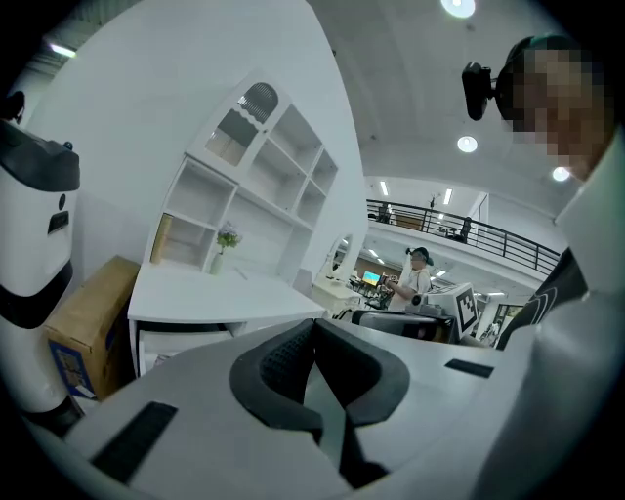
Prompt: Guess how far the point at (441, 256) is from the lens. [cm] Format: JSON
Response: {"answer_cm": 352.2}

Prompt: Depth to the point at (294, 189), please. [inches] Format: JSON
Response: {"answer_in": 42.1}

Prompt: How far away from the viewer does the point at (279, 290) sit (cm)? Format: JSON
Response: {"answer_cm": 103.9}

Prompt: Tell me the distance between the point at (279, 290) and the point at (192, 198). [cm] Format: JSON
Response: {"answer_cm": 83.8}

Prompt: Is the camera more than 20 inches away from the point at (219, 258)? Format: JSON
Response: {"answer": true}

